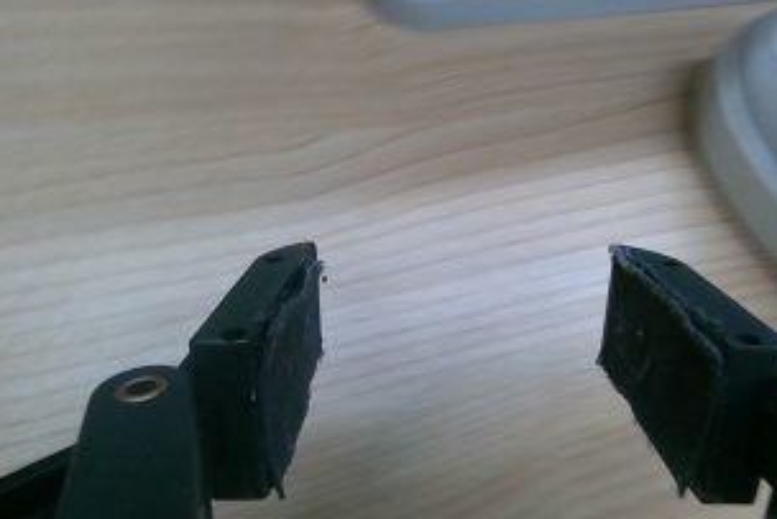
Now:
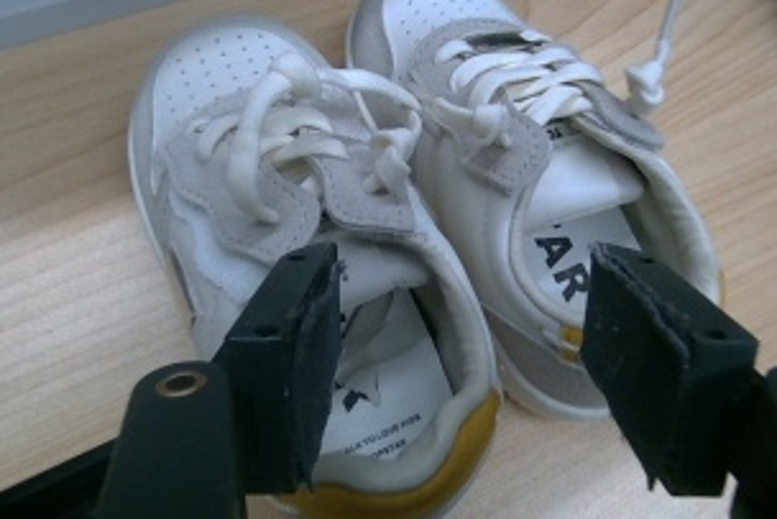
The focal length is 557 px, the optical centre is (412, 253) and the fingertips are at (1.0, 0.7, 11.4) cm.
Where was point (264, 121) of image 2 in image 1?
out of view
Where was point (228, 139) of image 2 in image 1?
out of view
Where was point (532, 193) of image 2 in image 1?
out of view
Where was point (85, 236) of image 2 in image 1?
[646, 180]
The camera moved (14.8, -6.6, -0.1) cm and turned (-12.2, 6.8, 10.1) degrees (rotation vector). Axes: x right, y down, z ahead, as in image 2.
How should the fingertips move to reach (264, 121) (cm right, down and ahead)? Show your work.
Same point in image 1: out of view, so can't triangulate
Depth by eye ≈ 12.5 cm
Right of the camera = (x − centre x) × depth / focal length = (264 − 412) × 12.5 / 557 = -3.3 cm
Down from the camera = (y − centre y) × depth / focal length = (121 − 253) × 12.5 / 557 = -3.0 cm
From the fingertips = (right, down, depth) − fingertips = (-3.3, -3.0, 12.5) − (1.0, 0.7, 11.4) = (-4.3, -3.7, 1.1) cm
If I closed now, would that point be between the fingertips? no
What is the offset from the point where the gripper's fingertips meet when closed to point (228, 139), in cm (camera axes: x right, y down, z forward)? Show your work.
Same point in image 1: out of view, so can't triangulate
Depth by eye ≈ 12.7 cm
Right of the camera = (x − centre x) × depth / focal length = (228 − 412) × 12.7 / 557 = -4.2 cm
Down from the camera = (y − centre y) × depth / focal length = (139 − 253) × 12.7 / 557 = -2.6 cm
From the fingertips = (right, down, depth) − fingertips = (-4.2, -2.6, 12.7) − (1.0, 0.7, 11.4) = (-5.2, -3.3, 1.3) cm
If I closed now, would that point be between the fingertips? no
